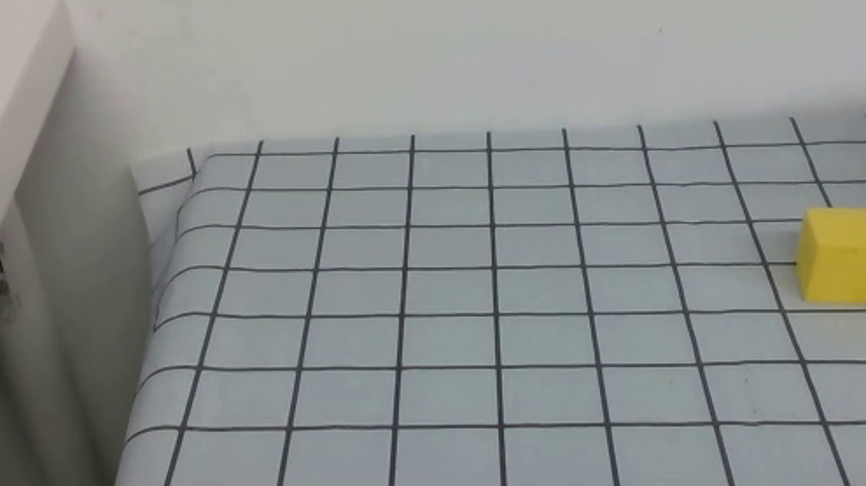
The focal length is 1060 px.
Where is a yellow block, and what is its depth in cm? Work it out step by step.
Pixel: (844, 242)
Endpoints: (845, 208), (845, 303)
Size in the image = 303 - 208 = 95 px
True size ≈ 5.3 cm
Distance from the camera = focal length * true size / size in the image = 1060 * 5.3 / 95 = 59.1 cm
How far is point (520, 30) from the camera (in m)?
0.718
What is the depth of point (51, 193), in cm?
79.5
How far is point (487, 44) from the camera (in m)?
0.724
